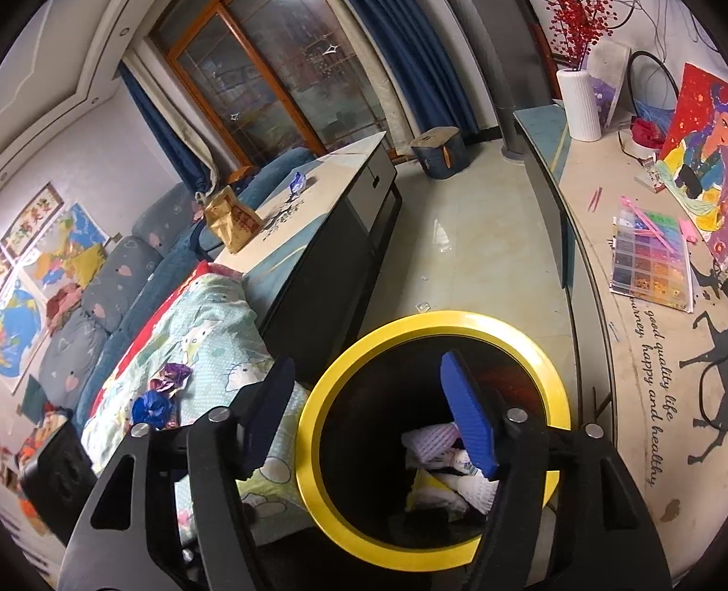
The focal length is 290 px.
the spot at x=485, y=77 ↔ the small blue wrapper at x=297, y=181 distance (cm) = 114
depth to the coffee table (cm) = 112
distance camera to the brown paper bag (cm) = 104
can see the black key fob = no
